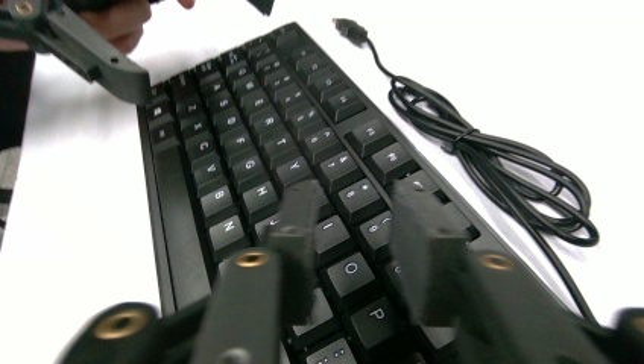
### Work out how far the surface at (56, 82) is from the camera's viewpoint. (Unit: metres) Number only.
0.293

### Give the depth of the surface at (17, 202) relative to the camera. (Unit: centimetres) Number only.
20.8

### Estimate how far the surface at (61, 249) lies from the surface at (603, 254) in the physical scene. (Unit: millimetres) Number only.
256

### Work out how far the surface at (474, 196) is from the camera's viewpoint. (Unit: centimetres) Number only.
15.2

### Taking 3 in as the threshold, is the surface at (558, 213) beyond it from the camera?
Yep.

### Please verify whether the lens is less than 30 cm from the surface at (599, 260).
Yep.

